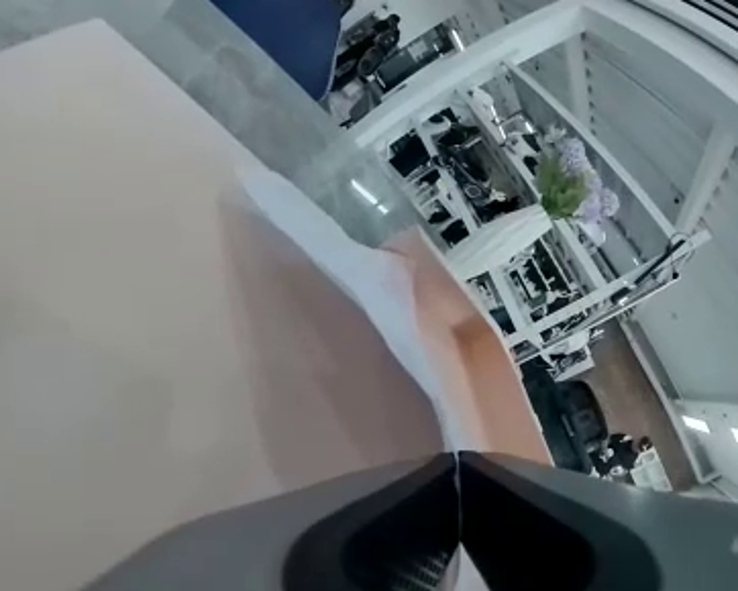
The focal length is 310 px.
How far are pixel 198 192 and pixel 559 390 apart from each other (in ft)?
4.417

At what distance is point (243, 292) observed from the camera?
0.167 metres

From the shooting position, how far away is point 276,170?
0.259m

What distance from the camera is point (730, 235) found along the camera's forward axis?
4.624 ft

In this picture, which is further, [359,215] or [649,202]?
[649,202]

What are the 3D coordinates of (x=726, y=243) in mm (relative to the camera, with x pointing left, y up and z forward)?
(-2953, 499, 1494)

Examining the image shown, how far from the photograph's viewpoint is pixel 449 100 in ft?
7.294

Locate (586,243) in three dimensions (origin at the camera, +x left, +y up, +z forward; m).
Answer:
(-1.172, 0.304, 1.406)

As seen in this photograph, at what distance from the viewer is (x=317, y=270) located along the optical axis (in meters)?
0.232

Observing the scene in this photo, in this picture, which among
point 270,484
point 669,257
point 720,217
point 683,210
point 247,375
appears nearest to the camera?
point 270,484

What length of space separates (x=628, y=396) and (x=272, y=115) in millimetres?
5060

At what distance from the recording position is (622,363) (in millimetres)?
3433

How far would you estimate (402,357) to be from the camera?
0.835 ft

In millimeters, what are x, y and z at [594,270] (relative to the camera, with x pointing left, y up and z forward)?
(-1016, 128, 1161)

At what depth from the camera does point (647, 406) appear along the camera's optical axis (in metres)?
3.062

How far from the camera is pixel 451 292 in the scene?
335mm

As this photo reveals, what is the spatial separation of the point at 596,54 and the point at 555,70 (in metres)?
0.903

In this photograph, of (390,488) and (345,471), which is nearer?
(390,488)

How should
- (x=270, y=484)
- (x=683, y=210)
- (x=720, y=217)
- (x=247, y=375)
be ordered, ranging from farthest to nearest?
(x=683, y=210) > (x=720, y=217) > (x=247, y=375) > (x=270, y=484)

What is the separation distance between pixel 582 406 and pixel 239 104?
1359 mm

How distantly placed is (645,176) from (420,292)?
377.3 cm

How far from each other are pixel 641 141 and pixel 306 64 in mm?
3316

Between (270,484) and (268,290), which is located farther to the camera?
(268,290)
